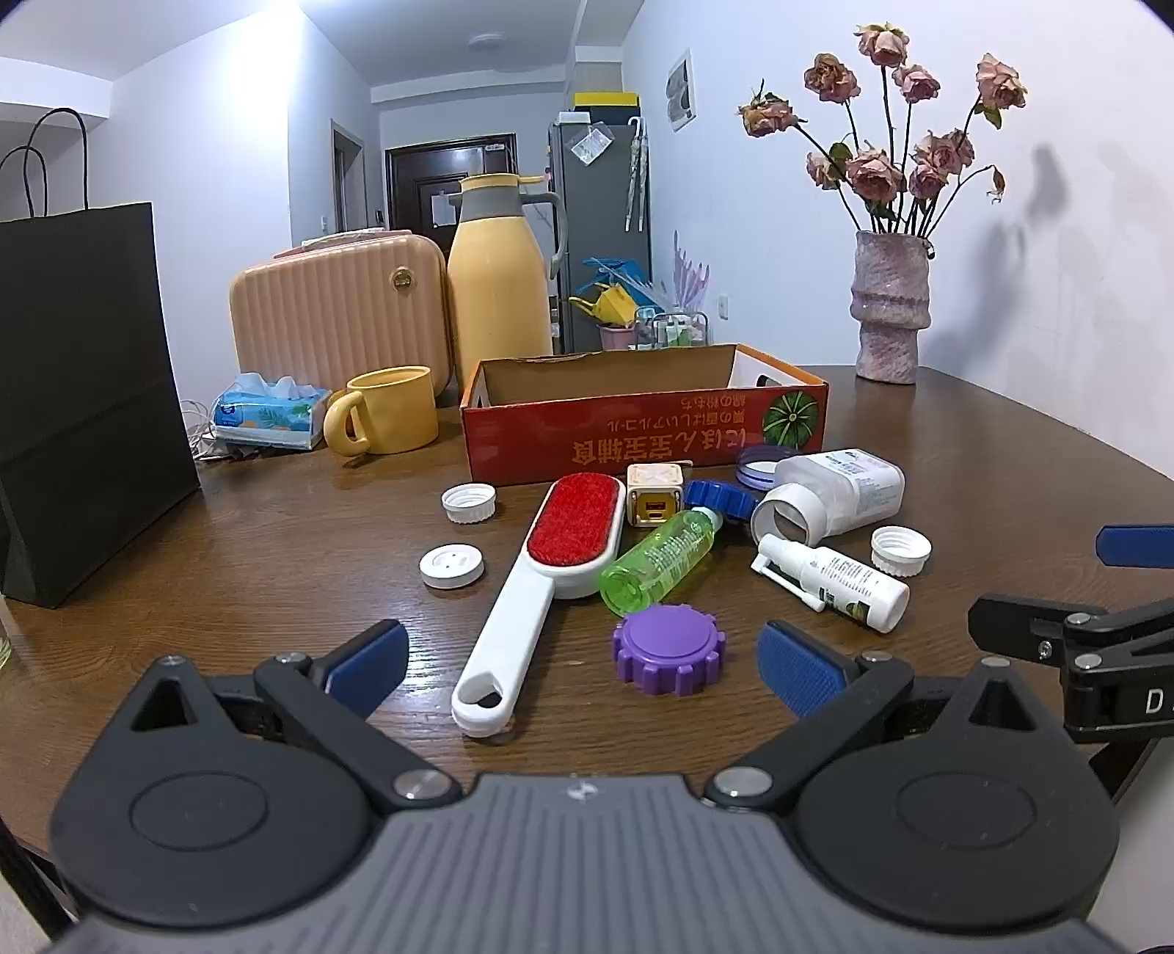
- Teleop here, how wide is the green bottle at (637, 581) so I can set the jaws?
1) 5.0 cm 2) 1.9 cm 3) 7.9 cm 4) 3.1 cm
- 4
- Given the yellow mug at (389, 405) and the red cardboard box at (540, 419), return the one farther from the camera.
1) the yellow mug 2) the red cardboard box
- 1
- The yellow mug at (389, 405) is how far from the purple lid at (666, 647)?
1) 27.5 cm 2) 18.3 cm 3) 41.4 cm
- 3
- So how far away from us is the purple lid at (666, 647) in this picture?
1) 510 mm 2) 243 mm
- 2
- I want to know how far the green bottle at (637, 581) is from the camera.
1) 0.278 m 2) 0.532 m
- 1
